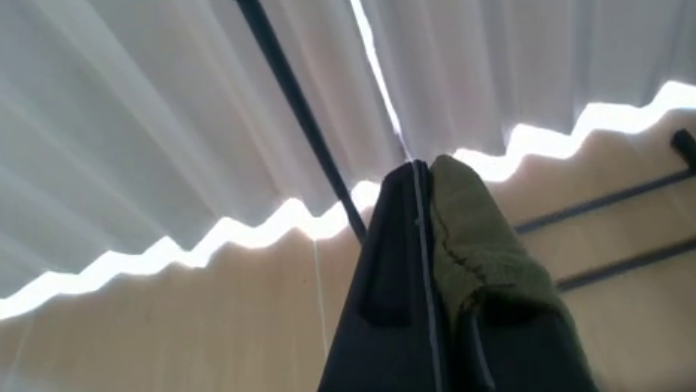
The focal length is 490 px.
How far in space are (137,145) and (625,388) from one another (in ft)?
3.39

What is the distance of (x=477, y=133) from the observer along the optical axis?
3.419ft

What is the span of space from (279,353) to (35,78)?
681 mm

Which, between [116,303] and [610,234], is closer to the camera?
[610,234]

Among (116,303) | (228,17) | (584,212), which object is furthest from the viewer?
(116,303)

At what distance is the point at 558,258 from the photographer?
3.131 feet

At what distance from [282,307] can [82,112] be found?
551 mm

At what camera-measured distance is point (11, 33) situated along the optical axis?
2.731 feet

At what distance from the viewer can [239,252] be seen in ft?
3.96

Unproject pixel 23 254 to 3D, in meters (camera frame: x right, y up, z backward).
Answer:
(-0.773, -0.140, -1.221)

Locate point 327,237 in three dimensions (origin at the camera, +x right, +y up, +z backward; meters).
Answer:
(-0.046, -0.099, -1.160)

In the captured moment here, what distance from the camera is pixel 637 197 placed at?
0.97 meters

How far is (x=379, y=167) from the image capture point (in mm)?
1098

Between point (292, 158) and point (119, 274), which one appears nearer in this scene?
point (292, 158)

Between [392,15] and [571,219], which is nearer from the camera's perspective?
[392,15]

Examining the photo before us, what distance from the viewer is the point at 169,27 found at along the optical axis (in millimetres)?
835

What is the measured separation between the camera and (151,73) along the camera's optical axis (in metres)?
0.89

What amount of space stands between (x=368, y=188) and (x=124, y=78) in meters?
0.55

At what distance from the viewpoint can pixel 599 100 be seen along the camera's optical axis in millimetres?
1040

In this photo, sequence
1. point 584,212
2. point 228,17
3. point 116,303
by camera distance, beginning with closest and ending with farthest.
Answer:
point 228,17 → point 584,212 → point 116,303

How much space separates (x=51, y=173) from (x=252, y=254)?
1.468 ft

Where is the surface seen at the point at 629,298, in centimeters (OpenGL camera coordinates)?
(53.4, -19.5, -86.5)

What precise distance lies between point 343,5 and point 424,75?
219 millimetres
